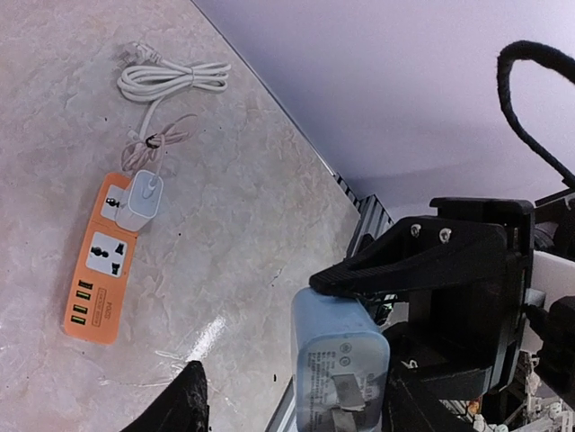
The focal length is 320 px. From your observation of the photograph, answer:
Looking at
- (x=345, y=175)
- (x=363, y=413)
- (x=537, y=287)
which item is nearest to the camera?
(x=363, y=413)

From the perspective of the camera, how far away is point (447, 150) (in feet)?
1.808

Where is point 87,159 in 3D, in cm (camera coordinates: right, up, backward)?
(-21.2, 6.0, -28.6)

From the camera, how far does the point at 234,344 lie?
34.6cm

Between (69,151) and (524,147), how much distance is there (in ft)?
2.304

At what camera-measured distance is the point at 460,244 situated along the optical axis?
110 millimetres

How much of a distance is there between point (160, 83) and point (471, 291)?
41.3cm

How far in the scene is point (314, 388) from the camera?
0.273 ft

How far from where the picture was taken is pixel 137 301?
28.5cm

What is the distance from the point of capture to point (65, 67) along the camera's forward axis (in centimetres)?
28.3

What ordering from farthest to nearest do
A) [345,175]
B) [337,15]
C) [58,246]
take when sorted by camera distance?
1. [345,175]
2. [337,15]
3. [58,246]

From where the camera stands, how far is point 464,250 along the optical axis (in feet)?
0.353

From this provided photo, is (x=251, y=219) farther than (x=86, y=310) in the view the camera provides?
Yes

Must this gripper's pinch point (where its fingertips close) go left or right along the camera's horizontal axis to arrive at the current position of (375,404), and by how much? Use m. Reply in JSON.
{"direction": "right", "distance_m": 0.026}

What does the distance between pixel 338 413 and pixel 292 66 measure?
1.961ft

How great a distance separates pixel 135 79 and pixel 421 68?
1.482 feet

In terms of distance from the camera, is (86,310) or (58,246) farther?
(58,246)

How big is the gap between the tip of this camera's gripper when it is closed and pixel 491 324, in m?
0.091

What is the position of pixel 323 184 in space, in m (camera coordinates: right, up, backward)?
(0.064, 0.057, -0.569)

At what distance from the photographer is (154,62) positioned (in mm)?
361

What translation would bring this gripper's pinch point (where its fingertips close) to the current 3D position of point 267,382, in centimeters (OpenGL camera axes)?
(-2.8, -15.5, -26.3)

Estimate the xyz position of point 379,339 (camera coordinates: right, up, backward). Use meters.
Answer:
(0.026, -0.035, -0.084)

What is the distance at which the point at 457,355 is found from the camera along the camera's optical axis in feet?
0.415

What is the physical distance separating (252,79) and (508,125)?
47.0 centimetres

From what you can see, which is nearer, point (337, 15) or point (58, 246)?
point (58, 246)

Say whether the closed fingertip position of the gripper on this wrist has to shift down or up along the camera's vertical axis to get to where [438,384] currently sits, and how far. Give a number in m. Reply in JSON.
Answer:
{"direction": "down", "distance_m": 0.022}

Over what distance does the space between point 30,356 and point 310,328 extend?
0.879ft
